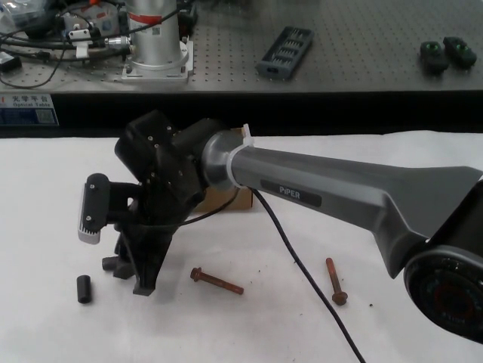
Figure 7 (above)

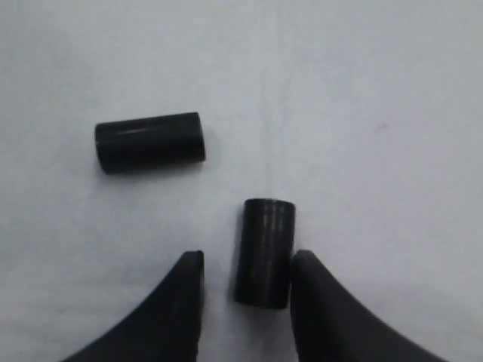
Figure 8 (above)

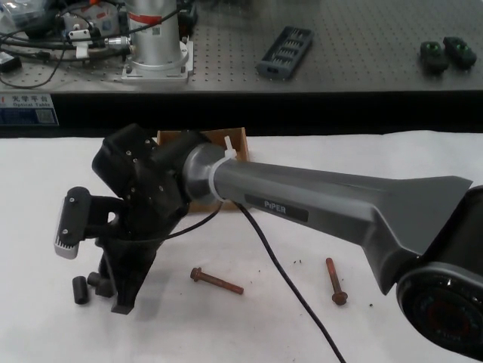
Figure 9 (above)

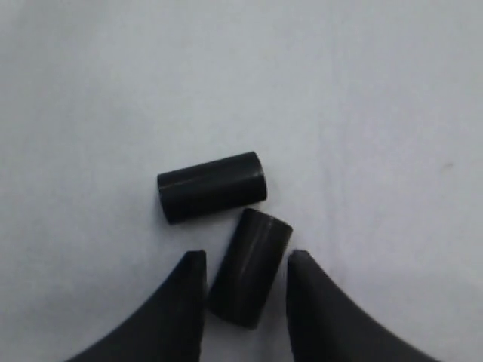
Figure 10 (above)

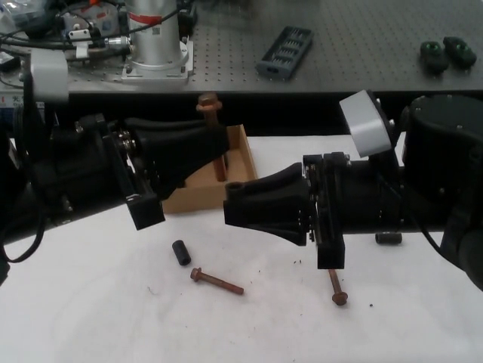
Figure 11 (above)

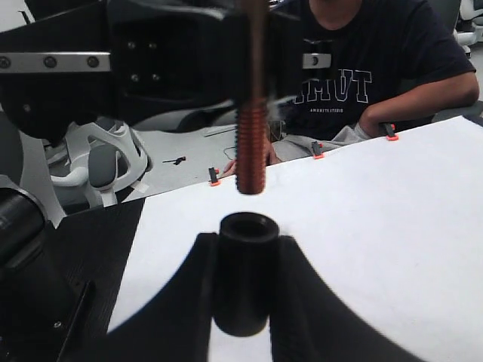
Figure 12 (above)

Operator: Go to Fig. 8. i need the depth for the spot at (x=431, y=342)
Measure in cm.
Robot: 13.9 centimetres
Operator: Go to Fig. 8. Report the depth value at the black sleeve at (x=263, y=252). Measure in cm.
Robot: 11.9 centimetres
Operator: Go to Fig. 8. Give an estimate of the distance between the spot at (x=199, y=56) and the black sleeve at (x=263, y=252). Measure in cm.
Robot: 7.9 centimetres
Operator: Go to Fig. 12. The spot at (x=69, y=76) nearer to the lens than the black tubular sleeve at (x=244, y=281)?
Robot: No
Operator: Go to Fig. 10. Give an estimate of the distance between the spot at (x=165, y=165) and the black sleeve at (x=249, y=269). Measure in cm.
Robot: 5.0 centimetres
